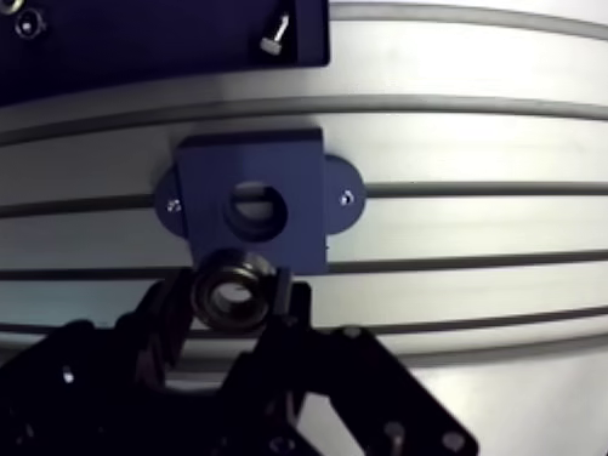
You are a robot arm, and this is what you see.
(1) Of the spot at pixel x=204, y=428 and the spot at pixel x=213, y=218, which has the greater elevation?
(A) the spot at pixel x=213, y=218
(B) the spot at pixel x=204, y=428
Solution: (B)
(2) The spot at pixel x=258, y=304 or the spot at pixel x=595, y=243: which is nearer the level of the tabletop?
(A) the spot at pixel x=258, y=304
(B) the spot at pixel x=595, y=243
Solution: (B)
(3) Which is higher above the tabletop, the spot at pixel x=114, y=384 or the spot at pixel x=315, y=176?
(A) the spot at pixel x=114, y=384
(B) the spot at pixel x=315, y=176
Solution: (A)
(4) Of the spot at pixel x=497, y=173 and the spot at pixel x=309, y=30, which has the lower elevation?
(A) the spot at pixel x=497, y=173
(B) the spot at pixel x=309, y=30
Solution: (A)
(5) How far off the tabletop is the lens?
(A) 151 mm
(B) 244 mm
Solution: (B)
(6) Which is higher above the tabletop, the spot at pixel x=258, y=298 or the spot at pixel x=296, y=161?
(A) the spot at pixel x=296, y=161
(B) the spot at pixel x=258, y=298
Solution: (B)
